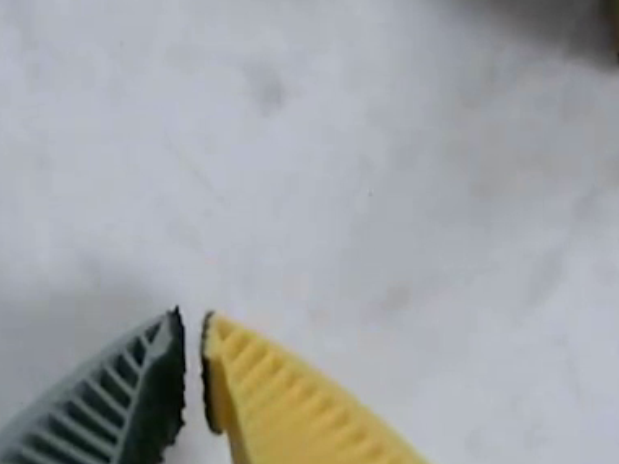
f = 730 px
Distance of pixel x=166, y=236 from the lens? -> 0.170 meters
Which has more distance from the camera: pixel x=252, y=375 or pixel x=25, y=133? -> Pixel x=25, y=133
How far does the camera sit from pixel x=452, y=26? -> 0.179 meters
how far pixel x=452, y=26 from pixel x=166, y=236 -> 0.085 meters
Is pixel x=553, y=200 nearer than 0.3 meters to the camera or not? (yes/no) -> Yes
